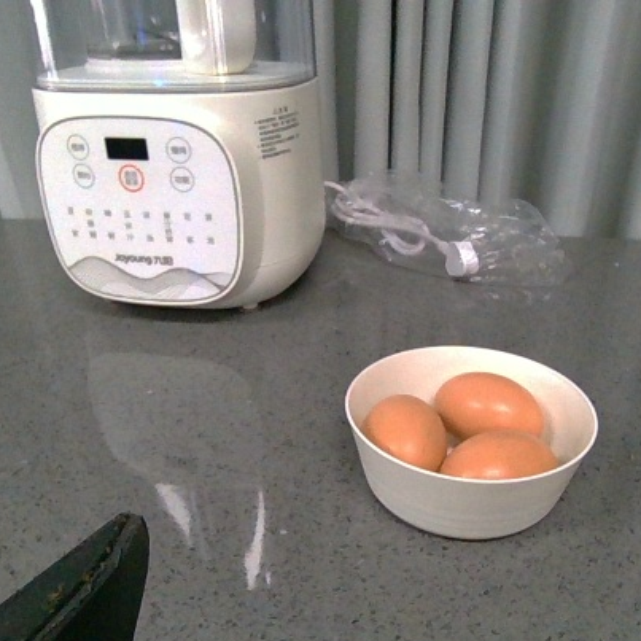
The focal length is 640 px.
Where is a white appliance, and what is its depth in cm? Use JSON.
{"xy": [178, 170], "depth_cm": 42.1}
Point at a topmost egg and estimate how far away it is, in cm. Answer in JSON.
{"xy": [476, 401], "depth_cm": 32.4}
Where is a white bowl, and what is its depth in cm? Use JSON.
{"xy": [455, 508], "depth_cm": 27.1}
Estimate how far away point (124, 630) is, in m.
0.09
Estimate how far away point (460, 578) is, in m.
0.27
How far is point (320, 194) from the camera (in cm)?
54.1
